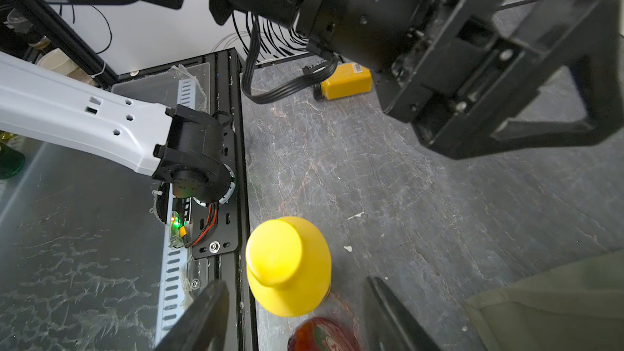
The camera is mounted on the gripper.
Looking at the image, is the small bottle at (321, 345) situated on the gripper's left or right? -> right
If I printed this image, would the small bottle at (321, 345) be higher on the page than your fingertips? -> No
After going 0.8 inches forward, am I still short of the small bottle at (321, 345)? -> Yes
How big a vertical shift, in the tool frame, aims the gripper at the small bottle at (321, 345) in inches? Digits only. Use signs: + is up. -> -4.9
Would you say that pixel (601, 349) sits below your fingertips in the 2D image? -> Yes
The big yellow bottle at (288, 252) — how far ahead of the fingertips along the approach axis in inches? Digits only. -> 0.7
